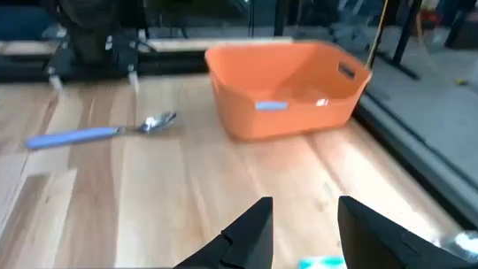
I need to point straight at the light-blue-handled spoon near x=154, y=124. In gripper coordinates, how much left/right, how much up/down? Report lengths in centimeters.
17.0 centimeters to the left, 2.9 centimeters down.
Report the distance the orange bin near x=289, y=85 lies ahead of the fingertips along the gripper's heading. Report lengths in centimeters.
39.6 centimeters.
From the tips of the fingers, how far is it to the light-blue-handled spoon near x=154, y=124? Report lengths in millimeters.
310 millimeters.
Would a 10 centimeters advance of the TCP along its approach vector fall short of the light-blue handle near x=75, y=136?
Yes.
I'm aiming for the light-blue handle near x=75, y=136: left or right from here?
Left.
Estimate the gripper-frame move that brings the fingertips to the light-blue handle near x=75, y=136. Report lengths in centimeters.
25.3 centimeters to the left, 3.6 centimeters down, 22.7 centimeters forward.
